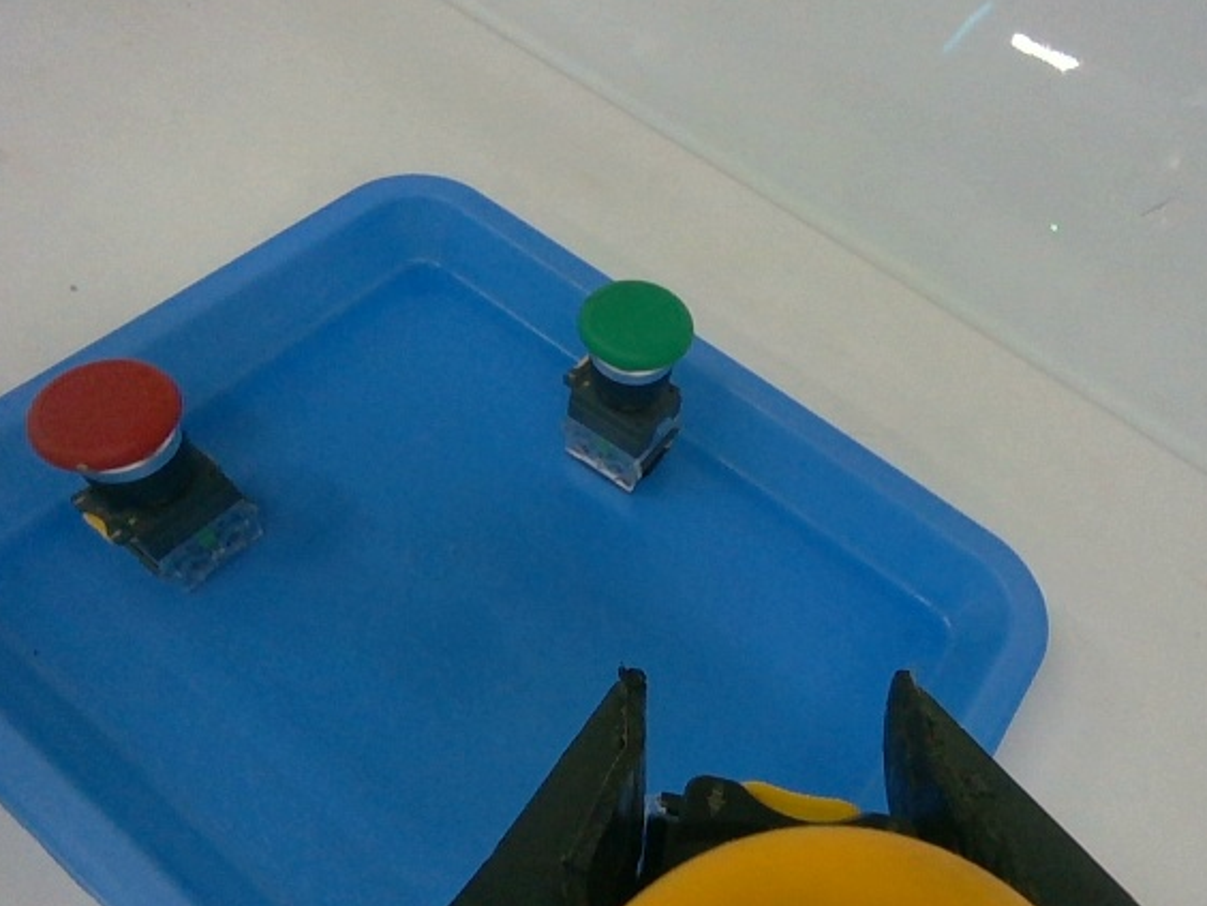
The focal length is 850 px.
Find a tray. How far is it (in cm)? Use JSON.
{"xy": [272, 761], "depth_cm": 26.1}
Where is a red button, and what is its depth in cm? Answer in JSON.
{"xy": [105, 414], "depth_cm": 23.5}
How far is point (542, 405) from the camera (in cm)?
34.9
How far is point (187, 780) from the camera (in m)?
0.254
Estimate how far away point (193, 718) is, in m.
0.263
